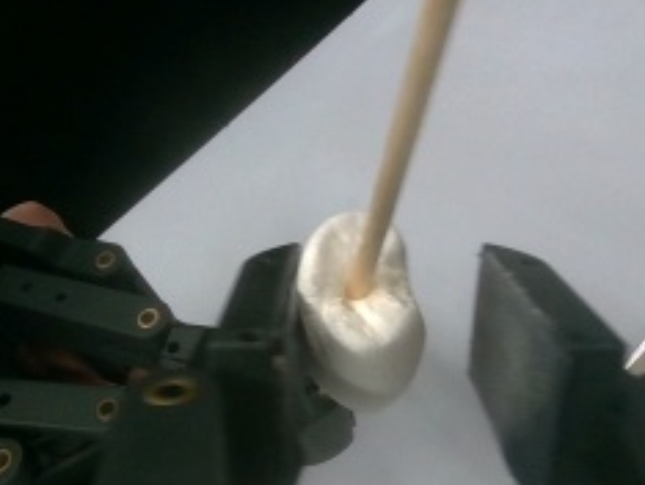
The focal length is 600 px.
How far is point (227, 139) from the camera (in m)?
0.430
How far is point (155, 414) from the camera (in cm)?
6.6
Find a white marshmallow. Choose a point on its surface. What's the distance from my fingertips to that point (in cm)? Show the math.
Where the fingertips would meet: at (377, 299), depth: about 11.2 cm
White marshmallow: at (365, 332), depth: about 8.8 cm
Forward = object depth - fingertip depth = 8.8 - 11.2 = -2.4 cm
Right of the fingertips: about -0.4 cm
Down from the fingertips: about 0.3 cm
Straight-line distance = sqrt(forward^2 + right^2 + down^2) = sqrt((-2.4)^2 + (-0.4)^2 + 0.3^2) = 2.5 cm
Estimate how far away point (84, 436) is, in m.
0.110
